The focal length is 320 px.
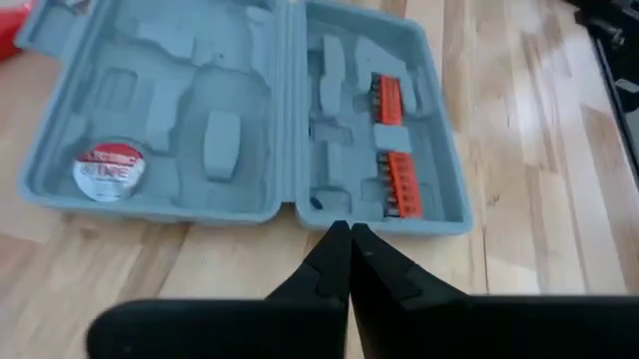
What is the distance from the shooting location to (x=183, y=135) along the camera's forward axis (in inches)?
7.89

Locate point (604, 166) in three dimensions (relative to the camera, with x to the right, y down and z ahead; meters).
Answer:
(0.290, -0.017, 0.328)

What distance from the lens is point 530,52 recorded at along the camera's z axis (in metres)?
0.386

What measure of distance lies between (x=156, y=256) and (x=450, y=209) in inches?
7.53

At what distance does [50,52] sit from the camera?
0.194 metres

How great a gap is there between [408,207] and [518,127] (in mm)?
183

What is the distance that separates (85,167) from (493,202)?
0.923 feet

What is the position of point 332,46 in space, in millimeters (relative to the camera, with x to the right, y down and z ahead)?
(9, -111, 263)

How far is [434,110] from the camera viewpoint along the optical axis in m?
0.260

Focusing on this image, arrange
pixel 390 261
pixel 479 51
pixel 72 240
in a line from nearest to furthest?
pixel 390 261 → pixel 72 240 → pixel 479 51

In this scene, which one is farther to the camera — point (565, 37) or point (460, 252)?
point (565, 37)

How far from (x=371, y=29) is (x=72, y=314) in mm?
289

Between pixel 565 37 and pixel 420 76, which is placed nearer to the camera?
pixel 420 76

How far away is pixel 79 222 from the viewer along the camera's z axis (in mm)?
171

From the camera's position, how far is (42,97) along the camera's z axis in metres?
0.195

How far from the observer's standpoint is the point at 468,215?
0.747 ft

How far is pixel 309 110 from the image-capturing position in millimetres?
233

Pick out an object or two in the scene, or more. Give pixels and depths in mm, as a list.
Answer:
- round labelled disc (108,169): 170 mm
